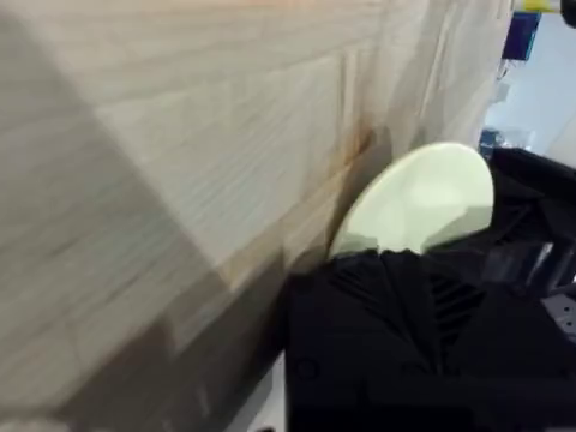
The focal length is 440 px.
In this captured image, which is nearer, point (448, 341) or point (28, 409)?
point (28, 409)

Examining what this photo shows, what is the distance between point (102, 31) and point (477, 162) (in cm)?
18.8

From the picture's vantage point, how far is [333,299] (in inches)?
5.90

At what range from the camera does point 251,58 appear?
97 millimetres

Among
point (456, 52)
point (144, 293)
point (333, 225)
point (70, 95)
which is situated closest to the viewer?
point (70, 95)

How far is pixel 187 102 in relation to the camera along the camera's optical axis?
8.1 centimetres

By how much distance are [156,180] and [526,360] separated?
11.8cm

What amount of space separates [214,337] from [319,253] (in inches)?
3.01

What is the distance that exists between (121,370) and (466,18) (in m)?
0.427

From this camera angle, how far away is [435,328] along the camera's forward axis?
143 millimetres

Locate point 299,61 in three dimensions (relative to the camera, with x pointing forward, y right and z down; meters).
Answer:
(0.120, 0.003, -0.042)

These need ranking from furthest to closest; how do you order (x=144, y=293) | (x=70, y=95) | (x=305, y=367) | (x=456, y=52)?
(x=456, y=52) > (x=305, y=367) > (x=144, y=293) > (x=70, y=95)

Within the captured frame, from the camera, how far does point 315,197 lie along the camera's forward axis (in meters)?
0.163

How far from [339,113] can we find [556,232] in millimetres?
182

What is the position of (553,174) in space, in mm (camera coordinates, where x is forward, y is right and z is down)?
(304, 181, -28)

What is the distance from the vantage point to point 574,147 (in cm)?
30.2

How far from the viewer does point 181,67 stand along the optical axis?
0.078 metres

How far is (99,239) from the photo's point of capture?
7.0 centimetres

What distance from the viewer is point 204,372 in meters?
0.116

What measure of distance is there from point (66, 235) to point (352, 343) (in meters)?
0.094

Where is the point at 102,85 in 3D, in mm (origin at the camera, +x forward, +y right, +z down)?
(63, -27, -19)

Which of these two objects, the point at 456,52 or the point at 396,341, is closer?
the point at 396,341
